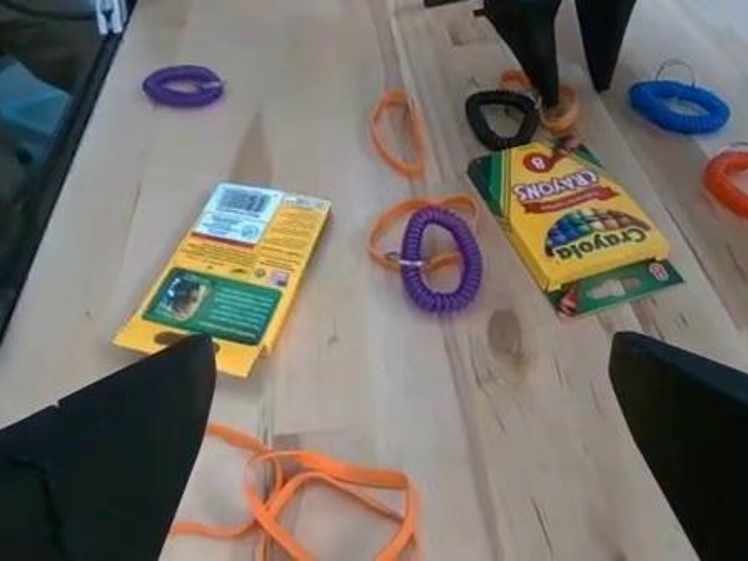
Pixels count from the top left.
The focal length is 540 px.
bigger irl out of the purple coil located at [434, 301] and the glossy crayon box located at [580, 227]: the glossy crayon box
With respect to the glossy crayon box located at [580, 227], the purple coil located at [434, 301] is positioned to the left in the frame.
